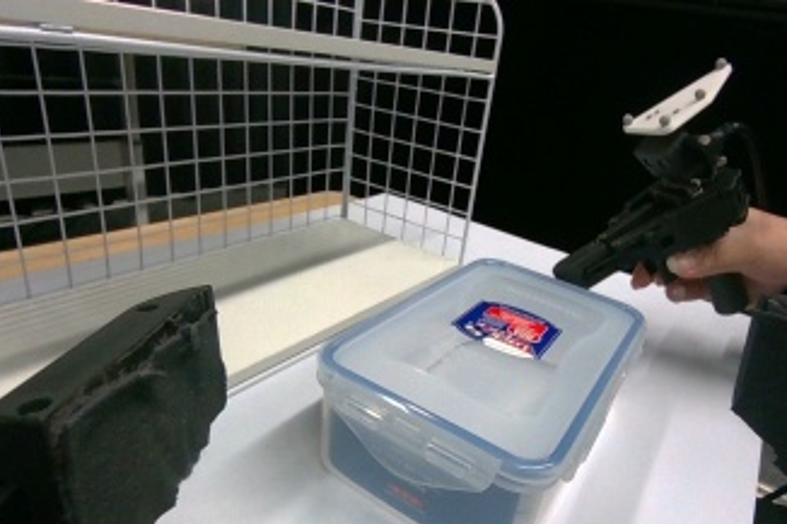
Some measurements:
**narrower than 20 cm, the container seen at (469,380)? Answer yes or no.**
Yes

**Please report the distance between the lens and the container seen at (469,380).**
24.5 cm

